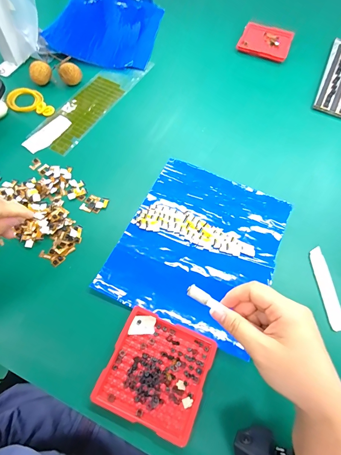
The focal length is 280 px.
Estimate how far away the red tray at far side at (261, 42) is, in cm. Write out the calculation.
Edges: (241, 35), (290, 48)
Actual span ≈ 10.5 cm
Span in pixels = √((290 − 241)² + (48 − 35)²) = 51 px
Depth = focal length × actual span ÷ span in pixels = 280 × 10.5 ÷ 51 = 57.6 cm
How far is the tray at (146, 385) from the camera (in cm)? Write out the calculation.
Edges: (180, 325), (132, 423)
Actual span ≈ 11.3 cm
Span in pixels = √((180 − 132)² + (423 − 325)²) = 109 px
Depth = focal length × actual span ÷ span in pixels = 280 × 11.3 ÷ 109 = 29.0 cm
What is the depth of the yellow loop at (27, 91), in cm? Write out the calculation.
Edges: (5, 100), (43, 100)
Actual span ≈ 6.3 cm
Span in pixels = 43 − 5 = 38 px
Depth = focal length × actual span ÷ span in pixels = 280 × 6.3 ÷ 38 = 46.4 cm
